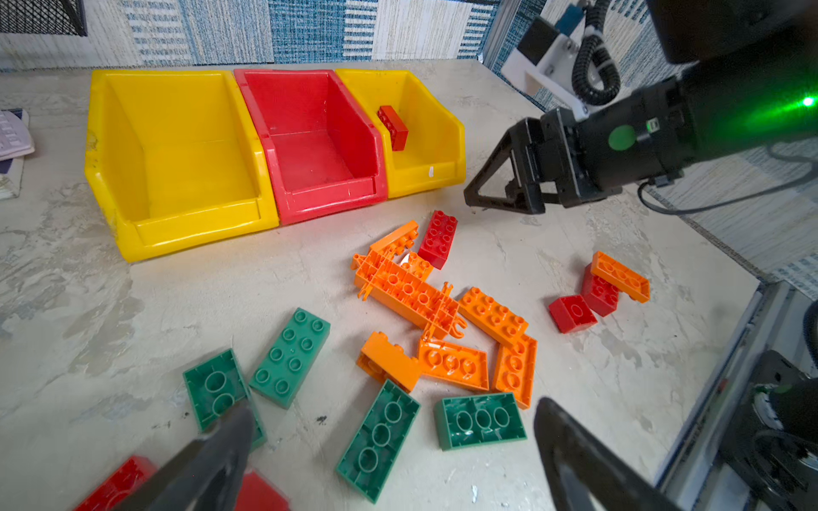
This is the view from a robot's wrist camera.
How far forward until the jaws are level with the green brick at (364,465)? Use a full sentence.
The along-axis distance from the fingertips to the green brick at (364,465) works out to 1.9 inches.
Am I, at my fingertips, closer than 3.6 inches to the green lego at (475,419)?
nope
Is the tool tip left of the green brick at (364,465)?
nope
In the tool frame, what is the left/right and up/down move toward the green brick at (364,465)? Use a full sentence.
To center the green brick at (364,465) on the tool axis, the gripper moves 0.7 inches to the left and 4.8 inches down.
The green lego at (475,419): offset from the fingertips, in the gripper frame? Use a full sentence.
In the gripper's own frame, the offset from the fingertips to the green lego at (475,419) is 2.6 inches to the right, 4.8 inches down and 3.1 inches forward.
